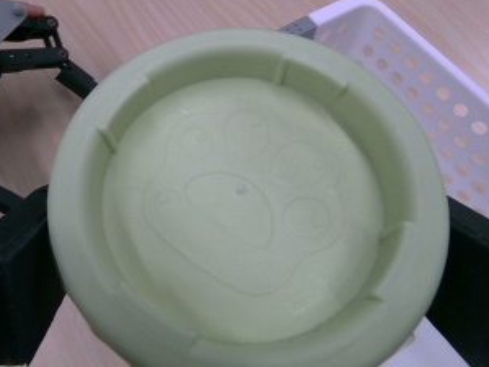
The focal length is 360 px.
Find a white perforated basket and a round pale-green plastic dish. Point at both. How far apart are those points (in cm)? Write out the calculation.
White perforated basket: pixel (488, 150), depth: about 20.5 cm
Round pale-green plastic dish: pixel (248, 212), depth: about 7.1 cm
Difference across the image: about 16.0 cm
Depth difference = 20.5 - 7.1 = 13.4 cm
Total distance = sqrt(difference across the image^2 + depth difference^2) = sqrt(16.0^2 + 13.4^2) = 20.9 cm
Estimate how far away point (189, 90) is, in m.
0.083
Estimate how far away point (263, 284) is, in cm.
6.6
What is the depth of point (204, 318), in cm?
6.3
